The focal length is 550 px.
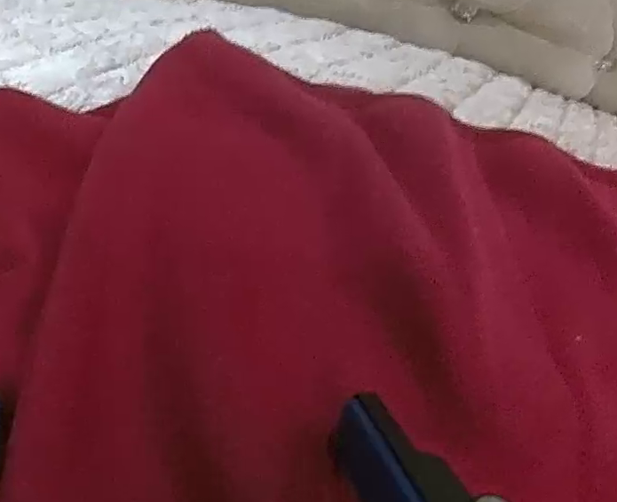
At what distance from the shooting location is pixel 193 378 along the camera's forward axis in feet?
0.394

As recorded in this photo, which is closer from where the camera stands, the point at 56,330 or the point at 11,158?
the point at 56,330

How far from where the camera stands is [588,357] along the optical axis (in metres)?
0.173

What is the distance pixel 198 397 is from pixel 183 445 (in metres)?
0.012

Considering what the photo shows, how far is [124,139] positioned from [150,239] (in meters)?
0.042

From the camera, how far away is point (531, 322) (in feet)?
0.569

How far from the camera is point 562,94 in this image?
1.448 ft

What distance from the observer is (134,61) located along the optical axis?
268mm

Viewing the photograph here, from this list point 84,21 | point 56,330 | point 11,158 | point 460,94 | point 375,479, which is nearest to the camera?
point 375,479

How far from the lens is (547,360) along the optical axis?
6.44 inches

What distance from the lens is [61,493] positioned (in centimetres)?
9.6

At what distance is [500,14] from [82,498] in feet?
1.393

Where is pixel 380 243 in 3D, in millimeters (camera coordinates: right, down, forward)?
(21, -2, 160)

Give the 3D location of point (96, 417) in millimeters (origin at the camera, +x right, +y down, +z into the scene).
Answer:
(-45, 37, 109)

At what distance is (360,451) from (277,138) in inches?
4.39

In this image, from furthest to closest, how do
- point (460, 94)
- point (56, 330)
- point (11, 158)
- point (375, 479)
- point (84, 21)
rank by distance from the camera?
point (460, 94) > point (84, 21) > point (11, 158) > point (56, 330) > point (375, 479)

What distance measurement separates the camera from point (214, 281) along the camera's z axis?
0.138 m

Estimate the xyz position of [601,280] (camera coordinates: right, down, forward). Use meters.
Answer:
(0.122, 0.011, 0.200)

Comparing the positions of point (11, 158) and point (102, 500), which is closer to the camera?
point (102, 500)

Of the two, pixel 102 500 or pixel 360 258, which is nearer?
pixel 102 500

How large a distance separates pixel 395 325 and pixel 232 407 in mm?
54

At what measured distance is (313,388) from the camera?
12.9cm

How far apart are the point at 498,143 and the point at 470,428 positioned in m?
0.135
